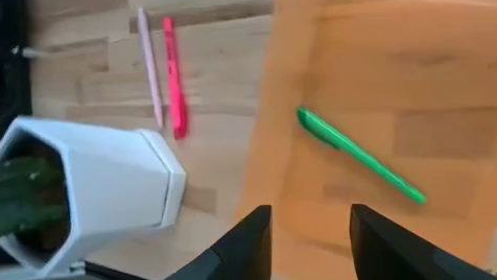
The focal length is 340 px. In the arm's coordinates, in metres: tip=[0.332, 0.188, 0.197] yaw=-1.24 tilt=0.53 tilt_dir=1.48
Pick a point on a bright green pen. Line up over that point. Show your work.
Bright green pen: at (360, 157)
Spot straight below the gripper: (411, 150)
Error right in the picture: about -0.041 m
Error up in the picture: about -0.007 m
Picture right, in the arm's axes = (cos(yaw), sin(yaw)) = (cos(-1.24), sin(-1.24)) = (0.325, -0.946)
Picture up, in the arm's axes = (-sin(yaw), cos(yaw)) = (0.946, 0.325)
Move = error right * picture right + error up * picture up = -0.041 * (0.325, -0.946) + (-0.007) * (0.946, 0.325) = (-0.020, 0.037) m
New position = tip + move = (0.332, 0.188) + (-0.020, 0.037) = (0.312, 0.225) m
Length of the move = sqrt((-0.020)^2 + 0.037^2) = 0.042 m
Already lined up (within 0.02 m)? 0.042 >= 0.02, so no
